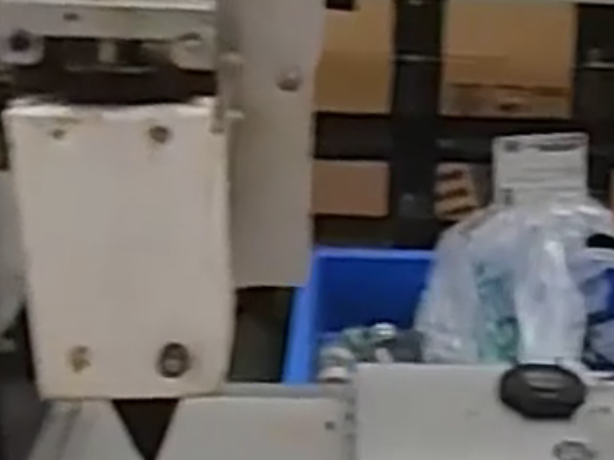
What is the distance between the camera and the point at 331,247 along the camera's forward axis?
1.041m

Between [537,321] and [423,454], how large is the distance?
1.135 feet

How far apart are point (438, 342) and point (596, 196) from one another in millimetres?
222

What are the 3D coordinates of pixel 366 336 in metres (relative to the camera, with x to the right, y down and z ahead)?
(0.048, 0.085, 0.968)

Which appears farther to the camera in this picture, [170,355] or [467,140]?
[467,140]

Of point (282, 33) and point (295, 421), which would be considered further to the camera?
point (295, 421)

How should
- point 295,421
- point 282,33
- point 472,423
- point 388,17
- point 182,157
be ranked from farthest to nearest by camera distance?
point 388,17 > point 295,421 > point 472,423 > point 282,33 > point 182,157

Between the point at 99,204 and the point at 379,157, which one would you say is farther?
the point at 379,157

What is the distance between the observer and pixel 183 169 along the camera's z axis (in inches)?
13.89

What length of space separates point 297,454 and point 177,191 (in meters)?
0.325

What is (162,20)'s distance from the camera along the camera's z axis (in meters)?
0.340

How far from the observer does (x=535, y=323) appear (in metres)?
0.920

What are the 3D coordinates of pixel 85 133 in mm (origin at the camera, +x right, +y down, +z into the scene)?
(-61, -27, 349)

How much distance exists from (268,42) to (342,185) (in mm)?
601

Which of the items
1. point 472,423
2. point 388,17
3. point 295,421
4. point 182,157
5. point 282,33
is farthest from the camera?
point 388,17

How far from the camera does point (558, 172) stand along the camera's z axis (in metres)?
0.991

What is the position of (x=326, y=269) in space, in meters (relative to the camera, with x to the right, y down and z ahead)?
(0.017, 0.033, 1.019)

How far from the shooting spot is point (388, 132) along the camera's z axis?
997 millimetres

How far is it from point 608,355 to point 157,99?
0.697 meters

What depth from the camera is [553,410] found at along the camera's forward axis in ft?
2.031

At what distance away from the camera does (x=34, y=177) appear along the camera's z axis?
0.353m

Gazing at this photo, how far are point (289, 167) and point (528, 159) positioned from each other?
0.569 m

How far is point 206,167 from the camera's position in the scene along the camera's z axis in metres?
0.355
